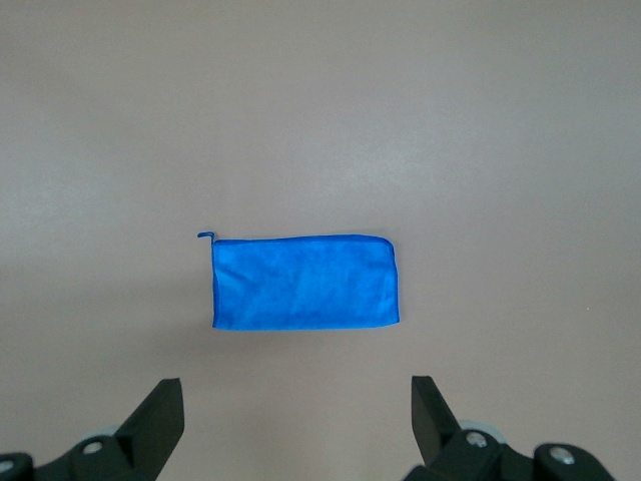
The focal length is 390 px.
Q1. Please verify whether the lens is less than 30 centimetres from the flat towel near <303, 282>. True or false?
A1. false

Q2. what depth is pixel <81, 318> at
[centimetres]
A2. 63.2

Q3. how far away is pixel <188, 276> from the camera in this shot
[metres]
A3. 0.626

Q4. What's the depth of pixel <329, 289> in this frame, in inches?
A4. 24.6

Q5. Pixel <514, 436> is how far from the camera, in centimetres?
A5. 64.3

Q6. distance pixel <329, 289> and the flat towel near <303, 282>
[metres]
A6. 0.042

